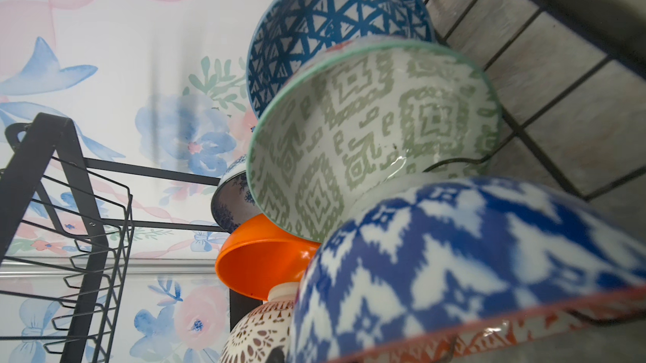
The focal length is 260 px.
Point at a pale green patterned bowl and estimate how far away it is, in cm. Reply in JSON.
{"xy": [390, 107], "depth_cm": 15.1}
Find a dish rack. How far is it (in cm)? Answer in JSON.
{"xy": [29, 166], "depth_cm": 17.1}
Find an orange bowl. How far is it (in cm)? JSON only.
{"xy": [265, 257], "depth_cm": 24.5}
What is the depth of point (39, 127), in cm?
18.8
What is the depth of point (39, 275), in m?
0.555
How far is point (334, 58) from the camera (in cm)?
8.7
